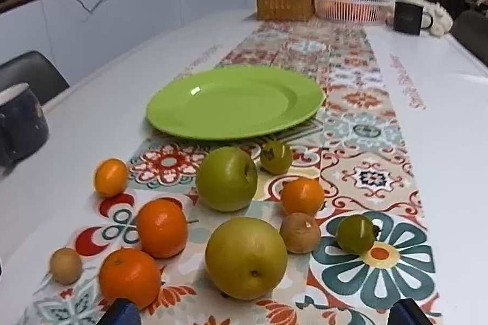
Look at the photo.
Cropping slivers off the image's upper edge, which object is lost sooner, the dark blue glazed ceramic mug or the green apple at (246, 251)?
the dark blue glazed ceramic mug

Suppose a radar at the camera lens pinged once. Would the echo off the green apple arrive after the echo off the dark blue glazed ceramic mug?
no

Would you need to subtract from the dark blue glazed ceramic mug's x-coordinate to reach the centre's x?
no

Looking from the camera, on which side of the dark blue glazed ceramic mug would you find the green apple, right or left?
right

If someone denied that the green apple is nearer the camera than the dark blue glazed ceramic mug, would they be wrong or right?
wrong

